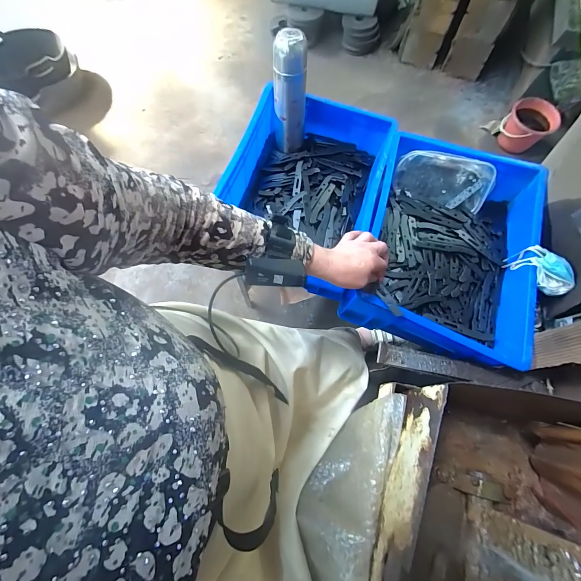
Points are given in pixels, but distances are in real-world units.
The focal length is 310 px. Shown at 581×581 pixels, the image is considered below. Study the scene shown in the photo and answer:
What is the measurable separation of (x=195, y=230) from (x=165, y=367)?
18.3 centimetres

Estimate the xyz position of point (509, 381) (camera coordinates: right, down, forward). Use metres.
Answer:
(0.368, 0.153, 0.514)

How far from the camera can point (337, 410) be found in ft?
2.017

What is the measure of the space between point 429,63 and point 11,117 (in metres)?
2.326

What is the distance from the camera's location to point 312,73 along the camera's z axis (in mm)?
1789

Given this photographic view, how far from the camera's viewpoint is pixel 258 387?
0.439m

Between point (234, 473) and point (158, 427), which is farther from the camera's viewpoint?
point (234, 473)

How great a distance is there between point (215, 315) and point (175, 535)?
317 millimetres

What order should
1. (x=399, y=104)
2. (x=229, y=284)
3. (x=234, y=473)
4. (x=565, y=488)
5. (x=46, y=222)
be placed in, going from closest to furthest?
(x=46, y=222)
(x=234, y=473)
(x=565, y=488)
(x=229, y=284)
(x=399, y=104)

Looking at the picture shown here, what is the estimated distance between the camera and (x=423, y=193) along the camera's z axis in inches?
26.89

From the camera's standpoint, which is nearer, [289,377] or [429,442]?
[429,442]

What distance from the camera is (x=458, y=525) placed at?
1.491ft

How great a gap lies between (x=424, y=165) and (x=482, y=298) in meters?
0.307

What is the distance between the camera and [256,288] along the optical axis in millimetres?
1329

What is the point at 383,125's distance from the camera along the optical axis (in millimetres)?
691

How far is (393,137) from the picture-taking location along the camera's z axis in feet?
2.125

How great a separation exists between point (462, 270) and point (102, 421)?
2.113 ft

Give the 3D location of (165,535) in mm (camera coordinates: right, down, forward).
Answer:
(-66, 130, 162)

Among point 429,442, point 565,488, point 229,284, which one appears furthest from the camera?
point 229,284

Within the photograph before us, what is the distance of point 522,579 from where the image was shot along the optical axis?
1.271 feet

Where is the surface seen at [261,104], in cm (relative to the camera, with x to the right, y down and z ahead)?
(-6.1, -39.4, 64.6)

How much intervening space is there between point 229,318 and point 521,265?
515 mm

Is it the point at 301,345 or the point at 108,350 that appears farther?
the point at 301,345
